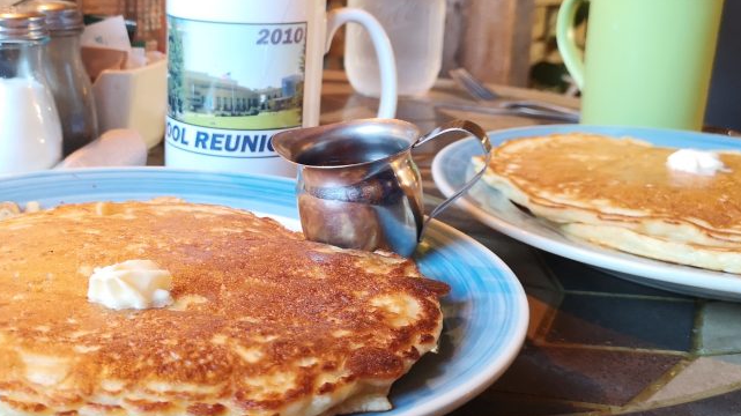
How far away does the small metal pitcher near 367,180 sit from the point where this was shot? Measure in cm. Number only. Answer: 53.7
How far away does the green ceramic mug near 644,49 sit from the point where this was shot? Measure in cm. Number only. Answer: 78.7
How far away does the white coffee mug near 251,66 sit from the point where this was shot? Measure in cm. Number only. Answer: 64.0
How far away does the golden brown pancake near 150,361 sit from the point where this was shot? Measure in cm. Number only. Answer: 43.2
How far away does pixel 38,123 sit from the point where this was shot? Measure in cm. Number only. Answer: 67.2
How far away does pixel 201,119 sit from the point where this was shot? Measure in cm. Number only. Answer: 64.7
